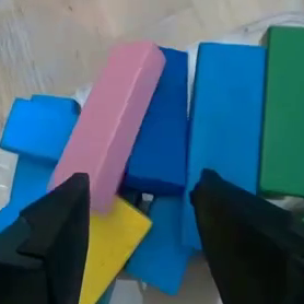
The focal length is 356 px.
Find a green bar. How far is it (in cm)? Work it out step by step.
Pixel: (292, 107)
Edge pixels: (289, 195), (297, 27)
Apparent size = sqrt((297 - 289)**2 + (195 - 27)**2) = 168 px
Actual size ~ 7.7 cm
Distance = focal length * actual size / apparent size = 356 * 7.7 / 168 = 16.3 cm
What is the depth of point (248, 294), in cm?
7.3
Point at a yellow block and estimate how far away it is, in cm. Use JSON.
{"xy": [113, 245], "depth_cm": 15.0}
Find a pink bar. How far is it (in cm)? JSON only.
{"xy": [109, 124], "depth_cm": 14.5}
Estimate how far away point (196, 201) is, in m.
0.10
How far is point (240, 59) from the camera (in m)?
0.16
